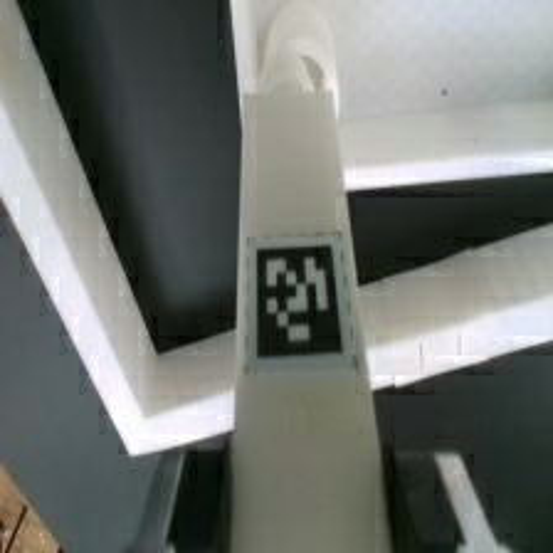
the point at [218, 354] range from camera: 0.253 metres
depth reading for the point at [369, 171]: 0.178 metres
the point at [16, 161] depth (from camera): 0.178 metres
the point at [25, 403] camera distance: 0.292 metres
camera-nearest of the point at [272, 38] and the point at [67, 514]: the point at [272, 38]
